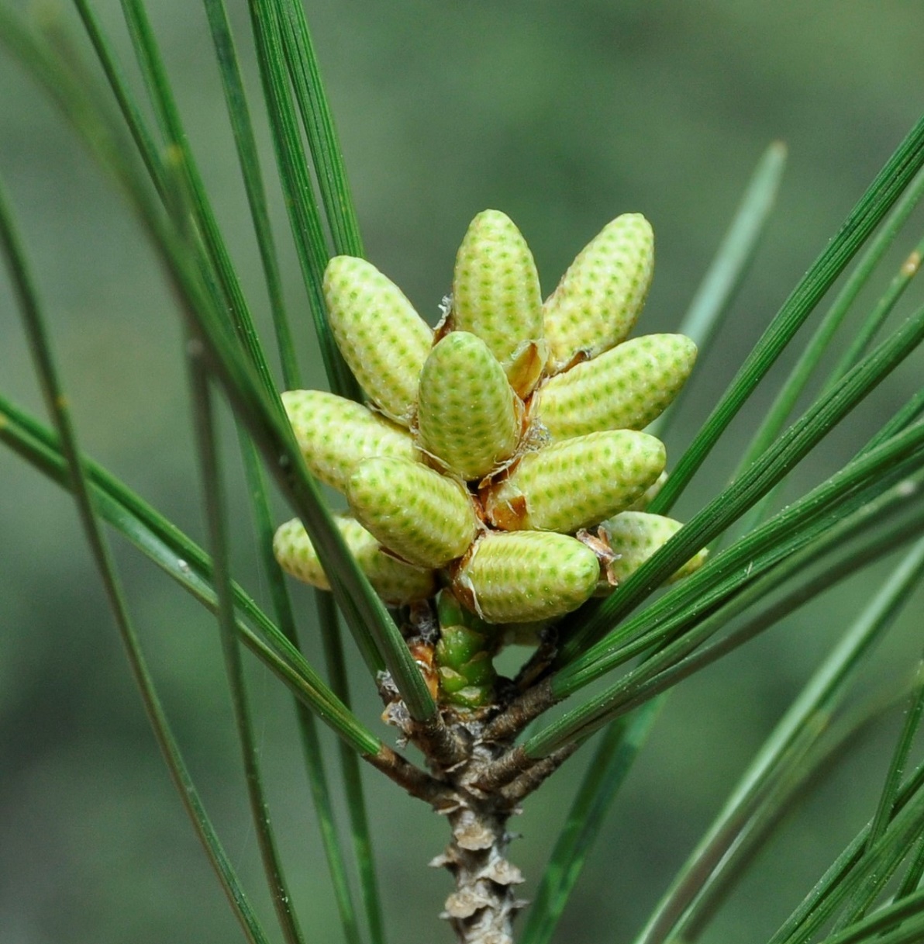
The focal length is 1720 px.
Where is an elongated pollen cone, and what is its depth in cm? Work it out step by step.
Location: (501, 296)
Endpoints: (478, 213), (524, 396)
Apparent size = √((524 - 478)² + (396 - 213)²) = 189 px
Physical size ≈ 1.5 cm
Depth = focal length × physical size / apparent size = 1720 × 1.5 / 189 = 13.7 cm
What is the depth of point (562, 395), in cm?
13.4
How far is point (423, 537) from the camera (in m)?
0.12
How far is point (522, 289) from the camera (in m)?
0.13
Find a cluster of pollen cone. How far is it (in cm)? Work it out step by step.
Location: (494, 429)
Endpoints: (377, 591), (649, 225)
Apparent size = √((649 - 377)² + (591 - 225)²) = 456 px
Physical size ≈ 3.5 cm
Depth = focal length × physical size / apparent size = 1720 × 3.5 / 456 = 13.2 cm
